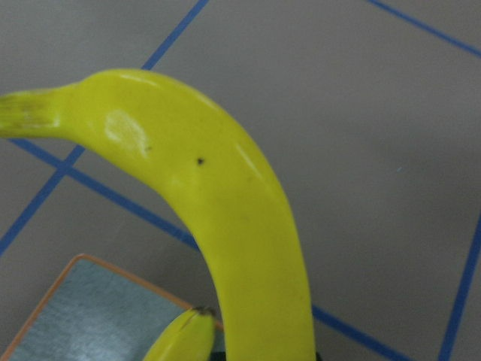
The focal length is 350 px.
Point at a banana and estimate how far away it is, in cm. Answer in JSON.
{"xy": [151, 124], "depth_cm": 13.8}
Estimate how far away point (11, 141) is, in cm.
35.0
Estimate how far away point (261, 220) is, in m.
0.139
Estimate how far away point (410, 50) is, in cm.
43.7
